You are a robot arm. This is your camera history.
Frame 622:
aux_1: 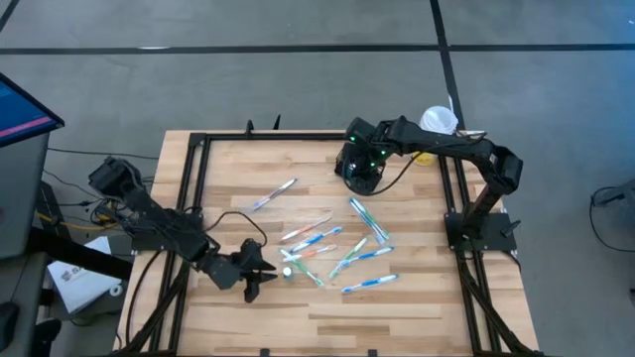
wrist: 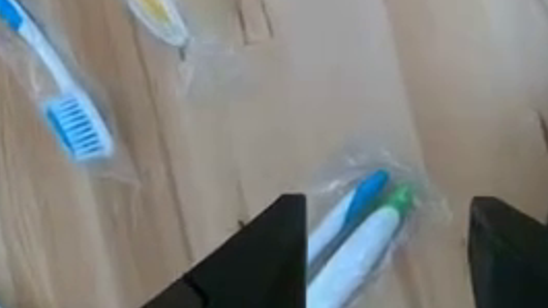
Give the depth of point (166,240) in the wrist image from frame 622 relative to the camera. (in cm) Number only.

27.1

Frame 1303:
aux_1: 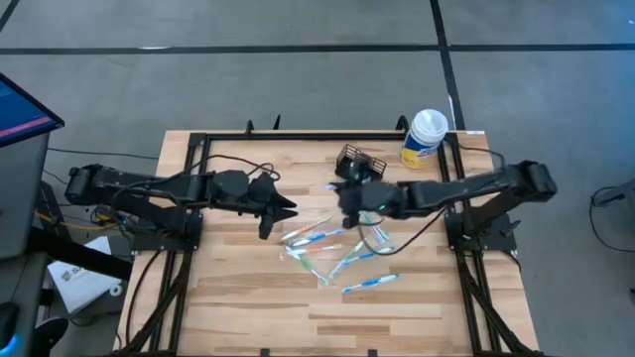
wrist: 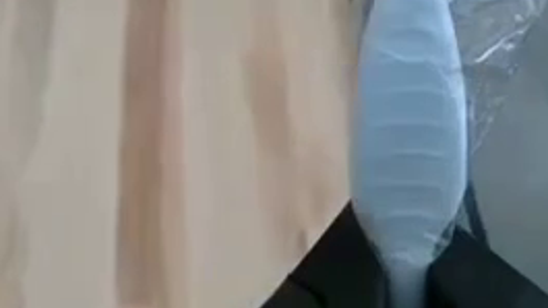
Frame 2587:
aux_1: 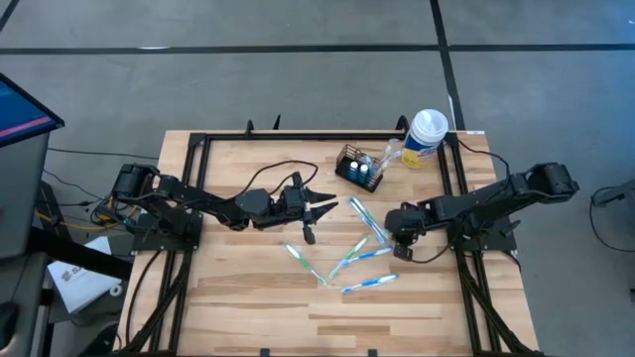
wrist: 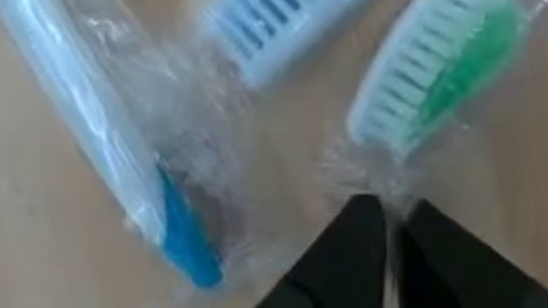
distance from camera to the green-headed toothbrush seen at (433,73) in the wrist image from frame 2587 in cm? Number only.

10.1

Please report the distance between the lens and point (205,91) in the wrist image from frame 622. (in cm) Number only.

26.4

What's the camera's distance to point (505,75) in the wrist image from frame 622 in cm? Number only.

23.7

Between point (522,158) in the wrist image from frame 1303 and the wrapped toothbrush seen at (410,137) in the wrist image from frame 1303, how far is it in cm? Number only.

262.5

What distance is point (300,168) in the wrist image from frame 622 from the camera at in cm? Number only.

25.7

